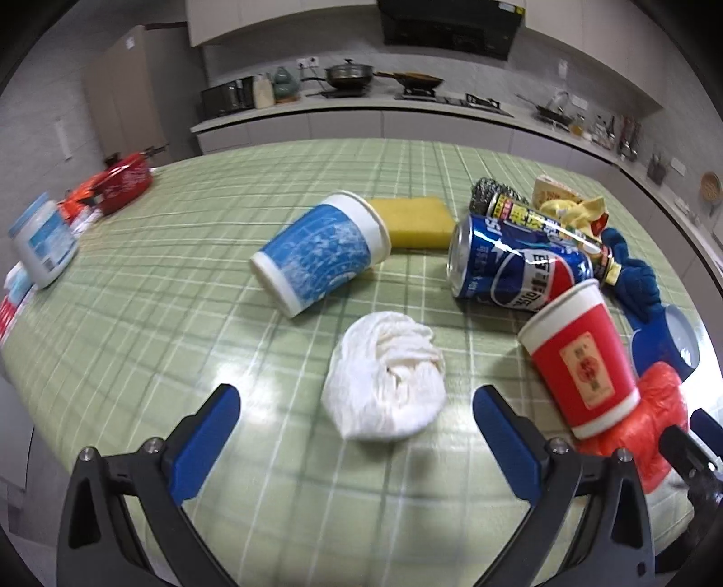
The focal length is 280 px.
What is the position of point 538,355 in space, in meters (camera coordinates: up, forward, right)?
(-0.029, 0.136, 0.112)

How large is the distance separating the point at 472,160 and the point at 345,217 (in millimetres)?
388

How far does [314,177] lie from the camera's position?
0.372 meters

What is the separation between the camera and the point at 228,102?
56.13 inches

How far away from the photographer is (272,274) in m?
0.171

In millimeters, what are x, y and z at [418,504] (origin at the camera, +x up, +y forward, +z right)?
(-106, 118, 36)

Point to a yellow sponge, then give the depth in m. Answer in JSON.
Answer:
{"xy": [418, 221], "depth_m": 0.244}

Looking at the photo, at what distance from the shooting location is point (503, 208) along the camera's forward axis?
0.693ft

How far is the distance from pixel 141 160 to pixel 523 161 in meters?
0.877

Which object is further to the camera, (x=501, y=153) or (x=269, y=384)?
(x=501, y=153)

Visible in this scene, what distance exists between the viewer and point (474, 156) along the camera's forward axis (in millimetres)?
439

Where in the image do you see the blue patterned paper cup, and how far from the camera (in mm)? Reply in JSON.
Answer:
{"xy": [320, 253], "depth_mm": 176}

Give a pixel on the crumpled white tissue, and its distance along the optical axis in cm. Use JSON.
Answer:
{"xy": [383, 380], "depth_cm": 13.6}

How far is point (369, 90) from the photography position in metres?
1.490

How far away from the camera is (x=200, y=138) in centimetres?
157.2

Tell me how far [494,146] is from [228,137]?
1.769m

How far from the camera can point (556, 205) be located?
0.732ft

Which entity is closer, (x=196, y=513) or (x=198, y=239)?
(x=196, y=513)

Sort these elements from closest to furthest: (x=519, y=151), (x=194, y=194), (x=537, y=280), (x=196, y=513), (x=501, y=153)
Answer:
(x=196, y=513) < (x=537, y=280) < (x=194, y=194) < (x=501, y=153) < (x=519, y=151)

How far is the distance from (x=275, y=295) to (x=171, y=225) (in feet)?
0.902
